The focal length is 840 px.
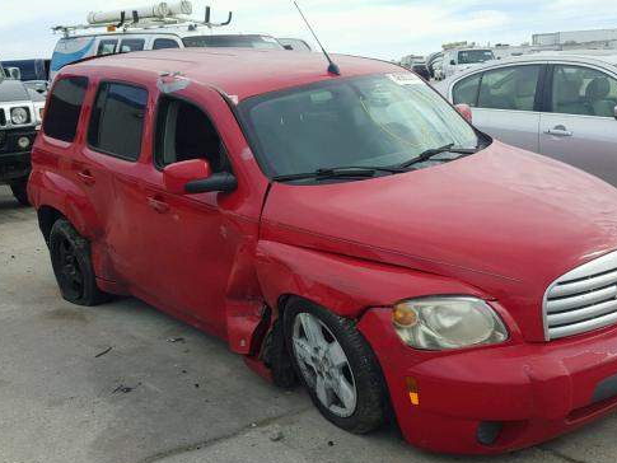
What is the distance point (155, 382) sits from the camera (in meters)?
4.66

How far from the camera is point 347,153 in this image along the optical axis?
168 inches

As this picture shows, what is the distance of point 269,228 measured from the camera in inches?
157

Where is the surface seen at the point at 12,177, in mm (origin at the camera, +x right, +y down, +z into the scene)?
(-3412, -623, 9769)

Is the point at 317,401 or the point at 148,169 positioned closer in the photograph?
the point at 317,401

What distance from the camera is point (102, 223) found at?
5503mm

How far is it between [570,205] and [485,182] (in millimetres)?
440

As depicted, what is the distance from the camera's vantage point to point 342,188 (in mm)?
3962

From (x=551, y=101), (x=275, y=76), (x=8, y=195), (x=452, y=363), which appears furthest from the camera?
(x=8, y=195)

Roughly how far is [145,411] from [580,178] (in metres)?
2.51

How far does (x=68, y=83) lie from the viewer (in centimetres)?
599

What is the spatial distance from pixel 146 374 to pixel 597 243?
8.61 feet

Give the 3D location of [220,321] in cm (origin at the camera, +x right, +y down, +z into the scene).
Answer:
(-47, 48, 446)

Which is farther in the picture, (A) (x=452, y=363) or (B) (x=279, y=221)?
(B) (x=279, y=221)

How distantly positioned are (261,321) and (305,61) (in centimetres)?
174

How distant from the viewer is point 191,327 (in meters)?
5.53

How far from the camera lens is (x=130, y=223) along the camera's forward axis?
5.13m

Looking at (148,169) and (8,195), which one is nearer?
(148,169)

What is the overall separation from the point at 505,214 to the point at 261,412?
1.57m

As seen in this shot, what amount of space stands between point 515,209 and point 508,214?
2.8 inches

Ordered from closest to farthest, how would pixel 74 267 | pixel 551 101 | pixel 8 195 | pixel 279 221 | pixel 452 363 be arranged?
pixel 452 363
pixel 279 221
pixel 74 267
pixel 551 101
pixel 8 195

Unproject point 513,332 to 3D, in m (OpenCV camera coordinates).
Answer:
(0.80, 0.39, 3.22)

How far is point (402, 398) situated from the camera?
3404mm
